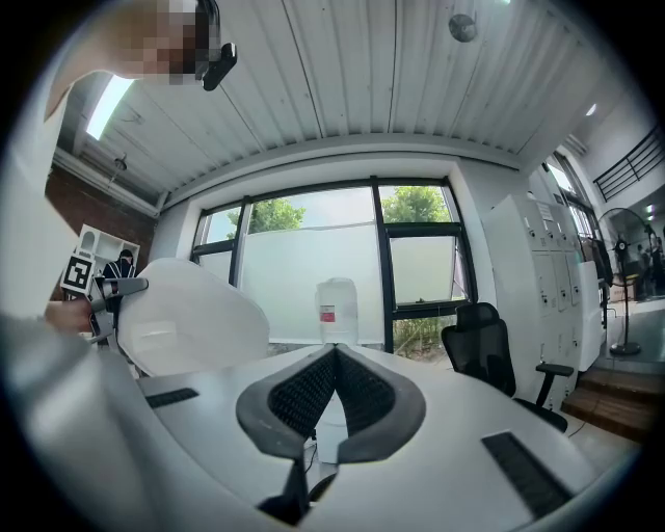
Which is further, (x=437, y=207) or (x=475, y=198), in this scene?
(x=437, y=207)

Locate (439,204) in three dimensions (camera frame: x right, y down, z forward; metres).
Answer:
(1.237, -0.752, 1.600)

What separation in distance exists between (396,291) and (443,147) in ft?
5.452

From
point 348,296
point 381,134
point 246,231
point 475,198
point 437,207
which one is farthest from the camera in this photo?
point 246,231

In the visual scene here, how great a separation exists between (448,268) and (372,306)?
94.6 cm

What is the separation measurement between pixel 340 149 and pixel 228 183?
148.5 centimetres

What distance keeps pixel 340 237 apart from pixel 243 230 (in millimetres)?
1237

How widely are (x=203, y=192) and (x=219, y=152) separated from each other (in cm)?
68.7

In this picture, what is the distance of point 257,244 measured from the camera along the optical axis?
1.763 metres

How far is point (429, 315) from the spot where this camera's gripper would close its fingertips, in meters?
1.532

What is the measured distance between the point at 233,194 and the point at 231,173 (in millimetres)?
328

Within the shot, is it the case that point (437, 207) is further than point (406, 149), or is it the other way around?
point (437, 207)

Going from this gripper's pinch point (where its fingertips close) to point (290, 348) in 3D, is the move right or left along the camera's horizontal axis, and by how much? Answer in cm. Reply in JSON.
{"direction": "left", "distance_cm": 45.6}

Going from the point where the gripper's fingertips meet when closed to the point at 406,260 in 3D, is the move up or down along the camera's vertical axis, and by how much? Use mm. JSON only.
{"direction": "up", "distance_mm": 123}

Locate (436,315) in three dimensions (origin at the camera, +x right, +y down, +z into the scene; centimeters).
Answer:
(95.0, 45.3, 128.4)

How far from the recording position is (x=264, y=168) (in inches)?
62.76

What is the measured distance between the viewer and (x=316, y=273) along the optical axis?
158.4cm

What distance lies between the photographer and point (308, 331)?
58.46 inches

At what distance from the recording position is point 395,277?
1.498 metres

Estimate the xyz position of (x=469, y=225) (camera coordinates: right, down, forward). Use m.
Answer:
(1.381, -0.425, 1.301)

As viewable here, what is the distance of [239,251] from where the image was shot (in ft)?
5.660

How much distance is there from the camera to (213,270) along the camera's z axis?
1.791m

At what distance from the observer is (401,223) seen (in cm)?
152.1

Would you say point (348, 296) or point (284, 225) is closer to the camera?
point (348, 296)

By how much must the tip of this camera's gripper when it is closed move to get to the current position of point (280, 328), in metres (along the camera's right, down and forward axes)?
(-0.573, 0.596, 1.422)

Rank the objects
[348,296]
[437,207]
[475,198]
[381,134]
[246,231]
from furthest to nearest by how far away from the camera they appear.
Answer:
1. [246,231]
2. [437,207]
3. [381,134]
4. [475,198]
5. [348,296]

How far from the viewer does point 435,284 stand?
58.26 inches
